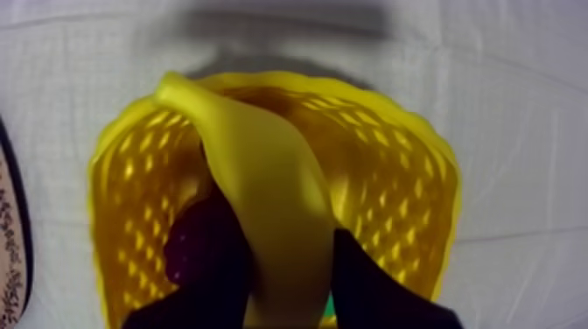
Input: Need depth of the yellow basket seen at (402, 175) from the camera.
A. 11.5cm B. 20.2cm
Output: B
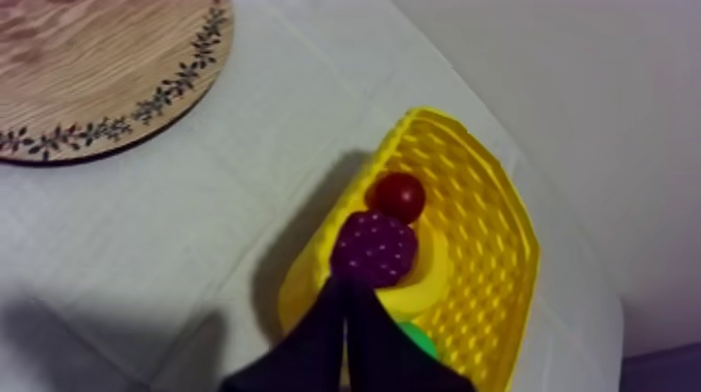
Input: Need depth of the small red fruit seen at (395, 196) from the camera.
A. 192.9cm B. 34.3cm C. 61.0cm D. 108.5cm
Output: B
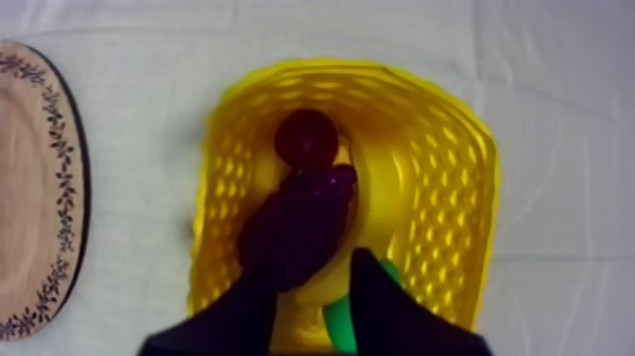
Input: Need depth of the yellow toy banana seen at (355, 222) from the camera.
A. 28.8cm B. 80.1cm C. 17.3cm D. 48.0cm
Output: A
